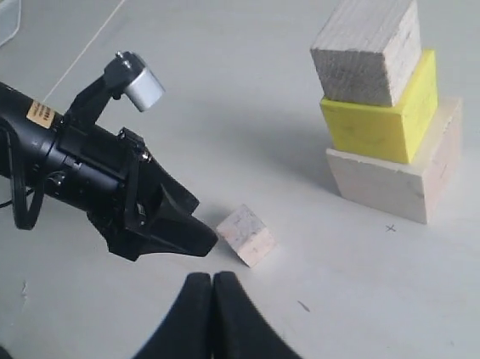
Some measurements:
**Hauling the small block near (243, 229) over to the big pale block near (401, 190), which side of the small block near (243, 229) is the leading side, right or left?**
Right.

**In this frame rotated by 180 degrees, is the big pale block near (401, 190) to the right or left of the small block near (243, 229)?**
Left.

